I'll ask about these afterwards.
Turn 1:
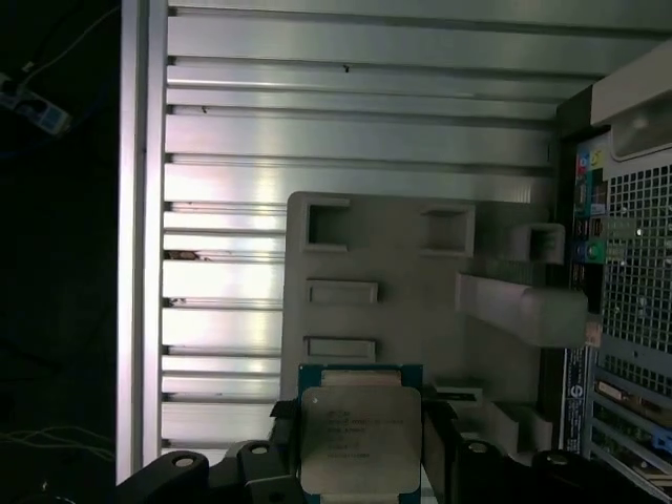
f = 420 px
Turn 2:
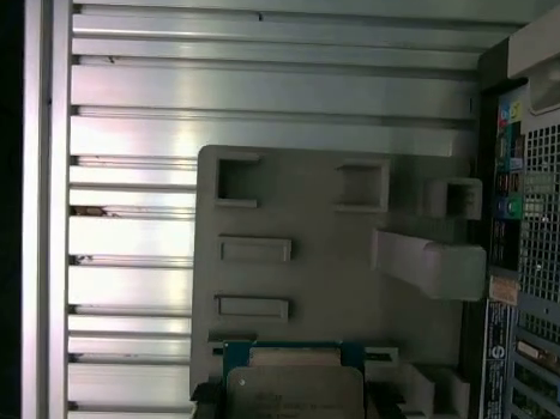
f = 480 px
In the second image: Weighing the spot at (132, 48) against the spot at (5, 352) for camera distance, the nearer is the spot at (132, 48).
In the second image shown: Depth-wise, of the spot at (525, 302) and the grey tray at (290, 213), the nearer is the spot at (525, 302).
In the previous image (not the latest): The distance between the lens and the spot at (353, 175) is 34.3 cm.
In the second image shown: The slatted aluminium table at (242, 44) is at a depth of 37.5 cm.
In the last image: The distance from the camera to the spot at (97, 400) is 37.6 cm.
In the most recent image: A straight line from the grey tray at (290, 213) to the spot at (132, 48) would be 18.0 cm long.
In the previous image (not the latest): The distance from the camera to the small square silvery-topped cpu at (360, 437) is 14.1 cm.
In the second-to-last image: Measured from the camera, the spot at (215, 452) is 34.9 cm away.
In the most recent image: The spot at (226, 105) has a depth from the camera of 37.6 cm.
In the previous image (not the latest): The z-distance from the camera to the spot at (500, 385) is 34.7 cm.
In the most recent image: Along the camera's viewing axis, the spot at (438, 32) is 38.4 cm out.
